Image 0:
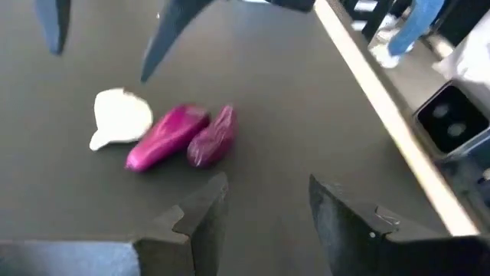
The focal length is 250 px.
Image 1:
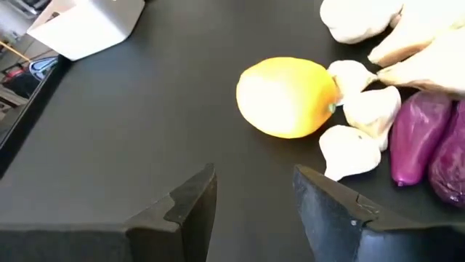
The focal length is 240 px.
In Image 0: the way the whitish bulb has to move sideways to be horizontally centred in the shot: right.
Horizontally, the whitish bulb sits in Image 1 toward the right.
